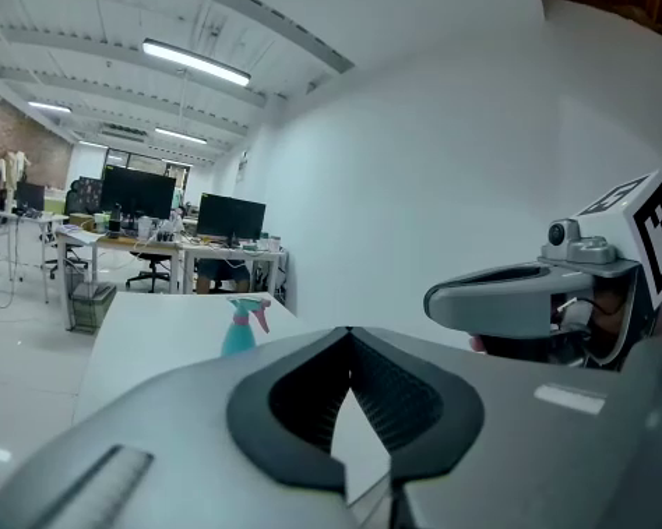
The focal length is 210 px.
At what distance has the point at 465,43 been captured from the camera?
72.1cm

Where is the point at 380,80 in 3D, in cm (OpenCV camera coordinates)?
(37.8, -144.7, 124.5)

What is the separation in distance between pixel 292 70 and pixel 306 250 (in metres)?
2.18

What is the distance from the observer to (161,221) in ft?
5.06

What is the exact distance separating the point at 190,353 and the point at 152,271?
252.6cm

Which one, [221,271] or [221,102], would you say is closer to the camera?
[221,271]

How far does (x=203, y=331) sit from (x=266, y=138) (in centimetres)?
284.1

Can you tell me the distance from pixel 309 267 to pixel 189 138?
169.86 inches

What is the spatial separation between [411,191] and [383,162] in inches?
12.62

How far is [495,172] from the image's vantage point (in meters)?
0.78

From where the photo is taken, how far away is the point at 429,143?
1027 mm

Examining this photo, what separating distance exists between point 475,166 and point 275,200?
2117 millimetres

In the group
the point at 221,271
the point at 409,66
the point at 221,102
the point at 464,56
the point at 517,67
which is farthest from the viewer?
the point at 221,102

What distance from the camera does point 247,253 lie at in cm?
183.9

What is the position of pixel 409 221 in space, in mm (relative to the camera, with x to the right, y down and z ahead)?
(464, -247, 1164)

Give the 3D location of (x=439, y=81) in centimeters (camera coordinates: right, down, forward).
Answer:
(67.9, -113.4, 91.4)

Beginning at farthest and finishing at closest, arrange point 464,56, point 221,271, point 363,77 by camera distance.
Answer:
point 221,271
point 363,77
point 464,56

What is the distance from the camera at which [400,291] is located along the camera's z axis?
1.23 metres

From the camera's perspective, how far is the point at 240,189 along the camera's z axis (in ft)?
9.68

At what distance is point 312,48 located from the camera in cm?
131.8

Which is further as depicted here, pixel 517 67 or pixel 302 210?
pixel 302 210

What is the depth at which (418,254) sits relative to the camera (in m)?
1.13

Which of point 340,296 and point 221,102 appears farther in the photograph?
point 221,102
